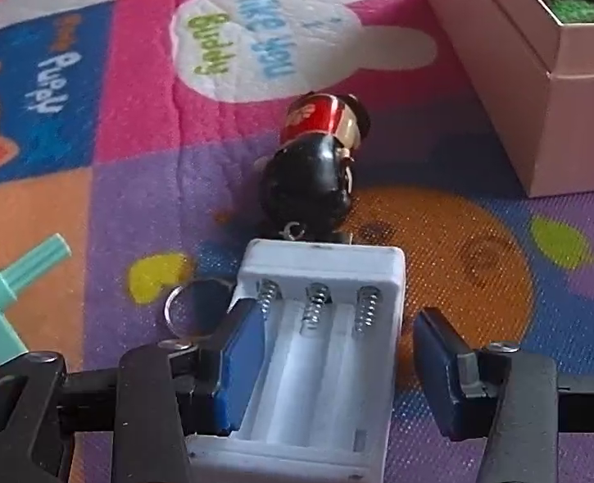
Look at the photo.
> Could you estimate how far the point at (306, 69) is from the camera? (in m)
The point at (306, 69) sits 0.287 m from the camera.
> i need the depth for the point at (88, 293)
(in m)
The z-distance from the camera to the point at (88, 293) is 0.196 m.
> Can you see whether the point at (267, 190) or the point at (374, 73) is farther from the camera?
Between the point at (374, 73) and the point at (267, 190), the one that lies farther from the camera is the point at (374, 73).
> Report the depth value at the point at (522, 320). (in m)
The camera depth at the point at (522, 320) is 0.174 m.
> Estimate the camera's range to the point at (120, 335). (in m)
The image puts the point at (120, 335) at a depth of 0.183 m.
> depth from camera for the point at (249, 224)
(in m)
Seen from the camera, the point at (249, 224) lies at a depth of 0.215 m.
